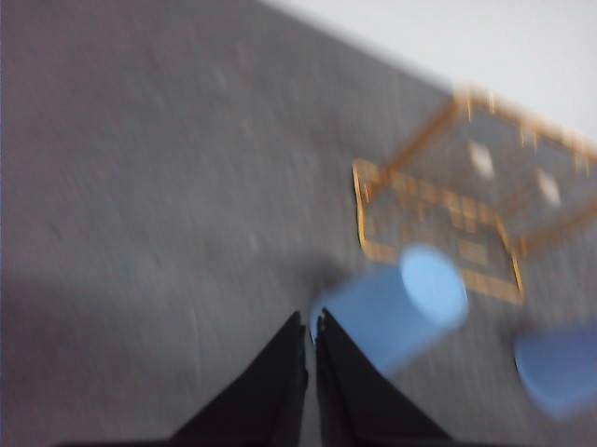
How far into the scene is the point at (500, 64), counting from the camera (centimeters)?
75.9 cm.
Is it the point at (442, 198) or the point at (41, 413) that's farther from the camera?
The point at (442, 198).
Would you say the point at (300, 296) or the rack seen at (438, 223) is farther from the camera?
The rack seen at (438, 223).
